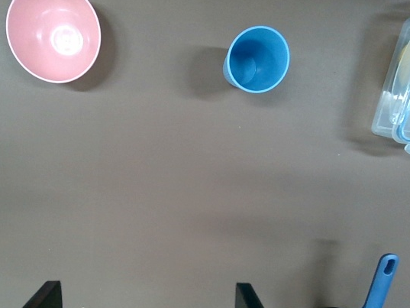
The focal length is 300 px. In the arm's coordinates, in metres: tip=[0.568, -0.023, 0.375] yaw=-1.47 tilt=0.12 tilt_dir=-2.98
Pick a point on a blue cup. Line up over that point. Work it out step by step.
Blue cup: pixel (257, 58)
Spot straight below the gripper: (161, 164)
Gap right in the picture ≈ 0.159 m
Gap up in the picture ≈ 0.176 m
Picture right, in the arm's axes = (cos(yaw), sin(yaw)) = (cos(-1.47), sin(-1.47)) = (0.101, -0.995)
Picture up, in the arm's axes = (-sin(yaw), cos(yaw)) = (0.995, 0.101)
Move = gap right · picture right + gap up · picture up = 0.159 · (0.101, -0.995) + 0.176 · (0.995, 0.101) = (0.191, -0.140) m
Goal = tip + move = (0.568, -0.023) + (0.191, -0.140) = (0.759, -0.163) m
Distance to move = √(0.191² + (-0.140)²) = 0.237 m
Lined up before the move (within 0.02 m)? 0.237 ≥ 0.02, so no
